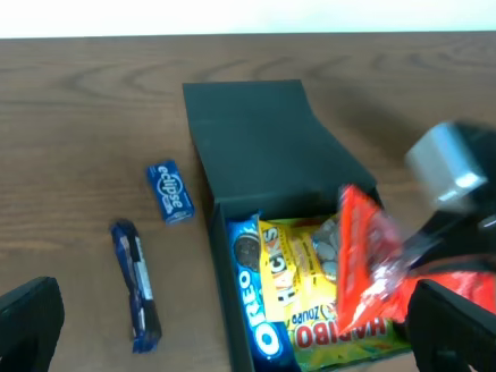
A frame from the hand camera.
In which direction and by how much should the end effector translate sideways to align with the small blue packet at (162, 172)? A rough figure will do.
Answer:
3 inches left.
Are my finger tips less than 30 inches off from the Oreo packet at (270, 347)? Reply YES or NO.
Answer:
YES.
Forward distance along the gripper's axis, fingertips to the small blue packet at (162, 172)? A rough figure will do.
Answer:
14 inches.
